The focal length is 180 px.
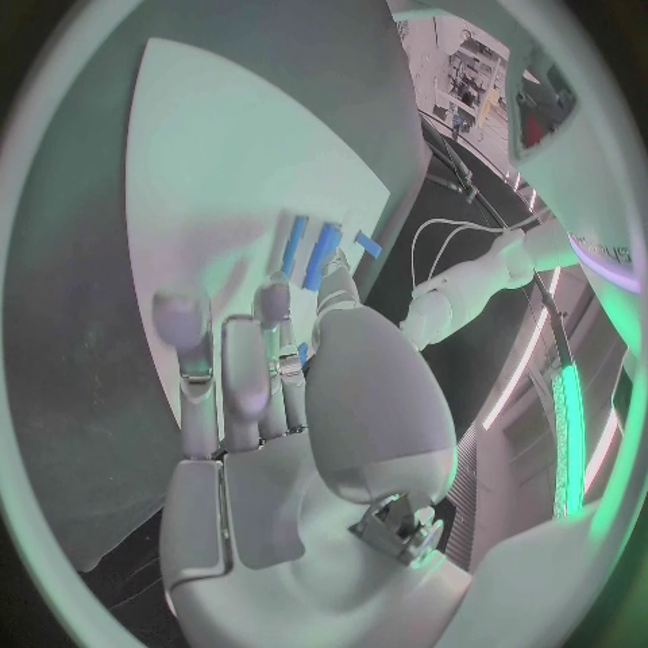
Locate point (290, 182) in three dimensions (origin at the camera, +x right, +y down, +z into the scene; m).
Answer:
(-0.021, -0.088, 0.127)

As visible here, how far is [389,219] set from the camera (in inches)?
16.58

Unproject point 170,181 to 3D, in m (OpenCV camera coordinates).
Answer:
(-0.072, -0.056, 0.062)

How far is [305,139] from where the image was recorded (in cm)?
11.1

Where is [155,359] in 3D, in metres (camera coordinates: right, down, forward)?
(-0.121, 0.022, 0.104)

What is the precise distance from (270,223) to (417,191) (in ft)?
2.188

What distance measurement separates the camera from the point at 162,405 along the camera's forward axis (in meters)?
0.130

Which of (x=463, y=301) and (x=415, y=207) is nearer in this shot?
(x=463, y=301)

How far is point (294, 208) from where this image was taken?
0.146 m

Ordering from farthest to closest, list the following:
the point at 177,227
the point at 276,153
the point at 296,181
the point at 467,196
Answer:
the point at 467,196, the point at 296,181, the point at 276,153, the point at 177,227

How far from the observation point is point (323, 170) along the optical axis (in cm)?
14.6

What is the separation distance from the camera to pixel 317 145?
123mm

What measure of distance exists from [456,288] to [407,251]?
0.428 m

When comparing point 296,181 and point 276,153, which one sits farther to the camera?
point 296,181

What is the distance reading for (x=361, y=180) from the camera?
205mm

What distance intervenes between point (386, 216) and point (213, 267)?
15.68 inches

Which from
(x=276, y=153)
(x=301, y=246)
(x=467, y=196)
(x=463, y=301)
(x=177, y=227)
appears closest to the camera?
(x=177, y=227)

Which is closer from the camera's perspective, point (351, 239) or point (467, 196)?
point (351, 239)

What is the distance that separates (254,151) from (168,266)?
2.98 inches

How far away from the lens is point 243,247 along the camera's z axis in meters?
0.127

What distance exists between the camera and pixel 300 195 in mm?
143

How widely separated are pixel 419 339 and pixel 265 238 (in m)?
0.330

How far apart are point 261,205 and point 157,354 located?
0.382 ft
